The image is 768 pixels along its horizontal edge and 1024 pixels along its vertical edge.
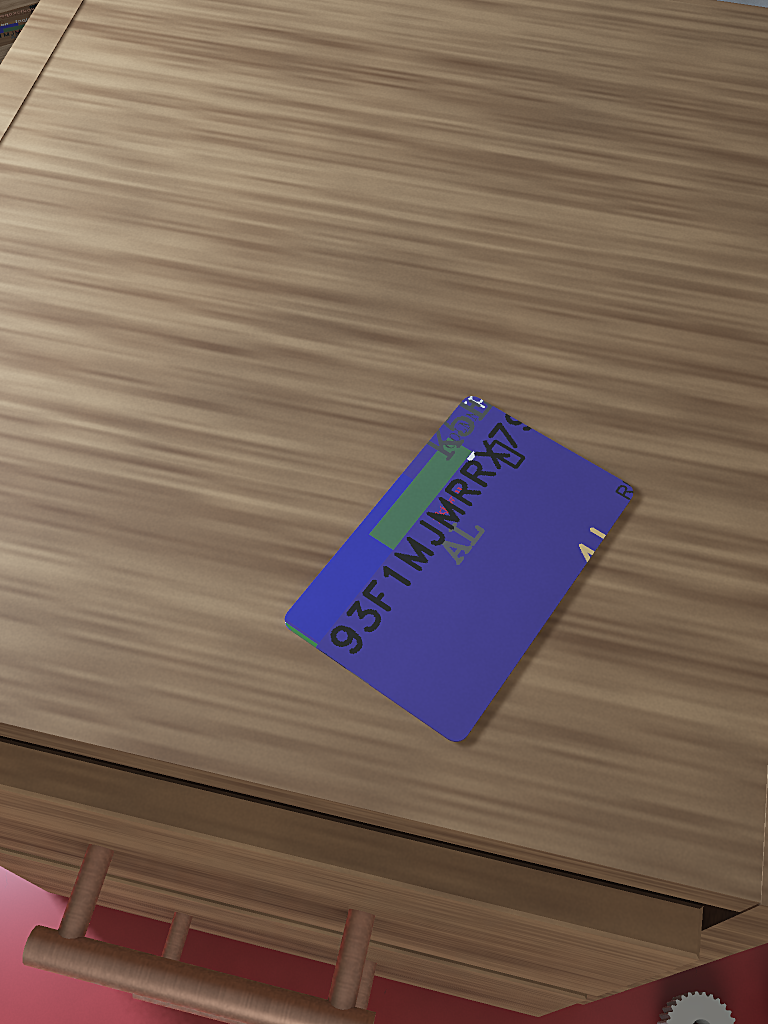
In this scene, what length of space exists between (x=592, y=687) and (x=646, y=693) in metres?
0.01

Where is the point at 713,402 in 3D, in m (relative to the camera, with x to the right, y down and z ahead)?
(0.093, -0.031, 0.288)

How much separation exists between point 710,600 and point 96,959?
0.20m

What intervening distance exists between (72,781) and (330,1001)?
0.324 ft

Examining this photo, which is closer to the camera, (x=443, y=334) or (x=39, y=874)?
(x=443, y=334)

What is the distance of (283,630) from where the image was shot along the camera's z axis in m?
0.26

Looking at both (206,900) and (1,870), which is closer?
(206,900)

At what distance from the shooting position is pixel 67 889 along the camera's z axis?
1.515 ft

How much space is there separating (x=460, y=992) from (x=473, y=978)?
7.6cm

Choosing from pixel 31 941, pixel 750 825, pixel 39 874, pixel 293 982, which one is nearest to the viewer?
pixel 750 825

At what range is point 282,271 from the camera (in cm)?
31.1

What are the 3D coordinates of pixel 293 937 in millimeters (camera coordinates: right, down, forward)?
(-37, 172, 413)

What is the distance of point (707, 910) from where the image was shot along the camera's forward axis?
10.38 inches

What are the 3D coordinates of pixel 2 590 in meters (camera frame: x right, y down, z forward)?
(-0.097, 0.020, 0.260)

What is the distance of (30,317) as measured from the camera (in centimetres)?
30.2

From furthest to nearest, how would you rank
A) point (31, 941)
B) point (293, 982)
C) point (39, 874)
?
point (293, 982) > point (39, 874) > point (31, 941)

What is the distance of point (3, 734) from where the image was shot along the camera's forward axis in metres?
0.26

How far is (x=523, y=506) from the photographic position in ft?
0.89

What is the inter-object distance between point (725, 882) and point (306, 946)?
0.26 m

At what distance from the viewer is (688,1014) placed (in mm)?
475

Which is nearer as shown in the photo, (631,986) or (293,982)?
(631,986)

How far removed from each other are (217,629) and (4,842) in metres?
0.16

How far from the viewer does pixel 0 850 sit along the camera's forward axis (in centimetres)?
38.7
